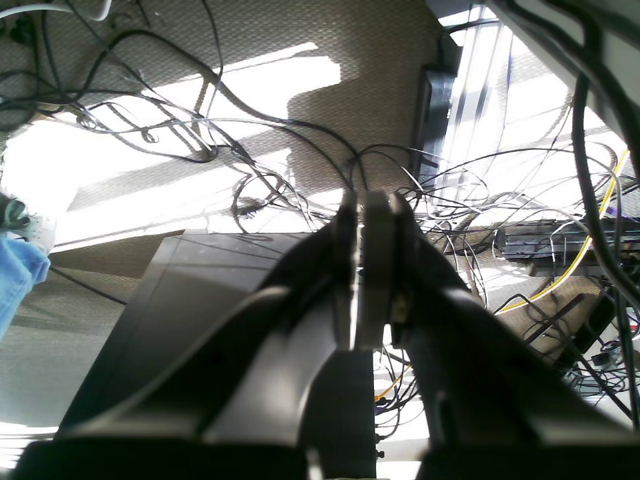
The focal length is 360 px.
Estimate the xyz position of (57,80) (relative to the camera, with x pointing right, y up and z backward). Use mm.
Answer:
(-438, 269, -669)

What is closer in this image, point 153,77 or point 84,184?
point 153,77

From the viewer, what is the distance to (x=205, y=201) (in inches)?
32.33

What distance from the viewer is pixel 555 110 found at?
58.8 centimetres

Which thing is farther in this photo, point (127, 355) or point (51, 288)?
point (51, 288)

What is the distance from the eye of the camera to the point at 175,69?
0.631 m

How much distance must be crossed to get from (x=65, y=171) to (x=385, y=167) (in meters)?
0.625

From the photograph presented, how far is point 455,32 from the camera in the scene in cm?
49.2

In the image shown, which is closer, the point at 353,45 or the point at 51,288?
the point at 353,45

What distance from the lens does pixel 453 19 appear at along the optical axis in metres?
0.481

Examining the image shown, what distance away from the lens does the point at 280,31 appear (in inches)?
22.29

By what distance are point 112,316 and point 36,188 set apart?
564 millimetres

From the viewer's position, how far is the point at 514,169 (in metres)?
0.671

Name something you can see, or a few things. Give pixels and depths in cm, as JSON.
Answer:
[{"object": "black box", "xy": [200, 293], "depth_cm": 74.1}]

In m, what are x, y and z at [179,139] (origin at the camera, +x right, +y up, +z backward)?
(-0.260, 0.189, -0.724)

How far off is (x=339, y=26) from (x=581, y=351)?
3.677 feet

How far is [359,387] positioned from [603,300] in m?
0.752

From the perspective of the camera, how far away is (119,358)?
0.646 metres
